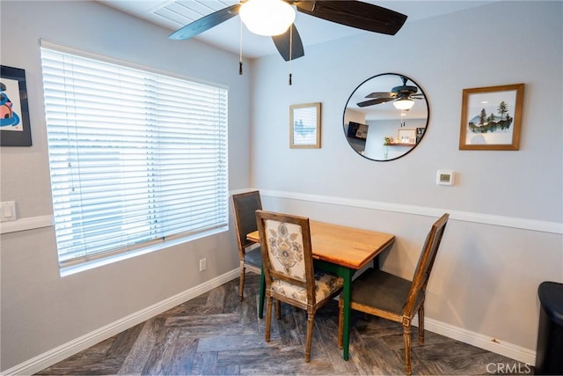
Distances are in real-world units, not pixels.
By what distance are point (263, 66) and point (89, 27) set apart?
1653 millimetres

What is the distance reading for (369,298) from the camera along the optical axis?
196 centimetres

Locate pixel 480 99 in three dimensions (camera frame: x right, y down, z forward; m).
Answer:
(1.39, -0.62, 1.99)

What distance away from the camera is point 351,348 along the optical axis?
6.98ft

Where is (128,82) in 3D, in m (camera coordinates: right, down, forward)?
(-1.19, -0.83, 2.23)

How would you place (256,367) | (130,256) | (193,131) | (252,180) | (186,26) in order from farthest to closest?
(252,180) → (193,131) → (130,256) → (256,367) → (186,26)

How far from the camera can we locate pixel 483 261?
81.5 inches

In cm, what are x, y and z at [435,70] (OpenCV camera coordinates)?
(117, -88, 215)

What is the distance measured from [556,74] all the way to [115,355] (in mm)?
3445

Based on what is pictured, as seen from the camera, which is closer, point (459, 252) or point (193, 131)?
point (459, 252)

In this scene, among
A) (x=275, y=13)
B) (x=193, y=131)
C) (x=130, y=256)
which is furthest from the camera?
(x=193, y=131)

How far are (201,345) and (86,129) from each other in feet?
5.84

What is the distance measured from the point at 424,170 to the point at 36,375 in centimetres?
303

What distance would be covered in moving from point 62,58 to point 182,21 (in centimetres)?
90

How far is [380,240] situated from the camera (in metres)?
2.25

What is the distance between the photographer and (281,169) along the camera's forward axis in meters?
3.12

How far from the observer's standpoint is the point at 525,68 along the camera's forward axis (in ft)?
6.07

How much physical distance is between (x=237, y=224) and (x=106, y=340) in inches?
52.5

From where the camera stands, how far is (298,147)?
2.95 m

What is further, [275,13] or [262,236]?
[262,236]

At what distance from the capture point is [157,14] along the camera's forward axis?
215 cm

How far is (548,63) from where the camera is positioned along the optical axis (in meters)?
1.78

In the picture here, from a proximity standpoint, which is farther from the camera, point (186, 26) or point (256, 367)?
point (256, 367)
